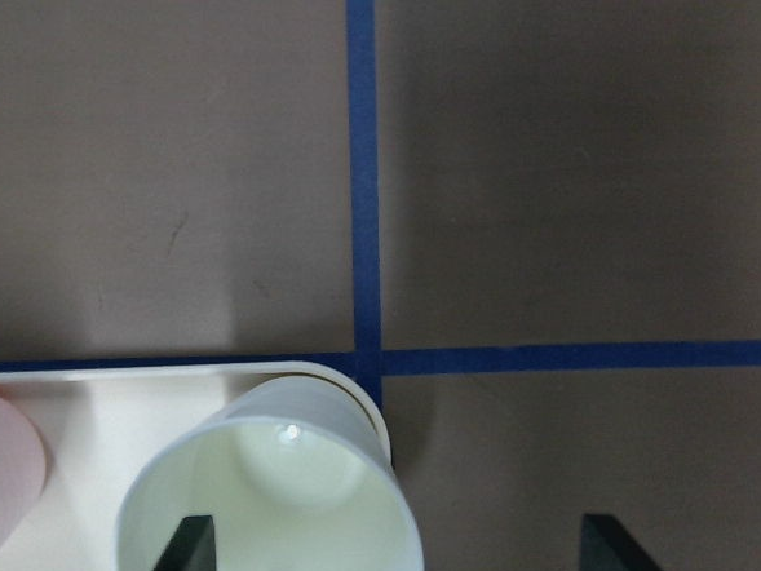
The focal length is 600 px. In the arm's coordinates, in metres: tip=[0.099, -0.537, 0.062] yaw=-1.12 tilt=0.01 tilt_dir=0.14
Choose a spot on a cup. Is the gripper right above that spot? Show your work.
Cup: pixel (290, 468)
Spot straight below the gripper: (390, 445)
Gap right in the picture ≈ -0.039 m
Gap up in the picture ≈ -0.010 m
Picture right, in the arm's axes = (cos(yaw), sin(yaw)) = (cos(-1.12), sin(-1.12)) = (0.436, -0.900)
Picture up, in the arm's axes = (-sin(yaw), cos(yaw)) = (0.900, 0.436)
Move = gap right * picture right + gap up * picture up = -0.039 * (0.436, -0.900) + (-0.010) * (0.900, 0.436) = (-0.026, 0.031) m
Goal = tip + move = (0.099, -0.537) + (-0.026, 0.031) = (0.073, -0.506) m
Length of the move = sqrt((-0.026)^2 + 0.031^2) = 0.040 m
Lined up (within 0.02 m)? 0.040 >= 0.02, so no
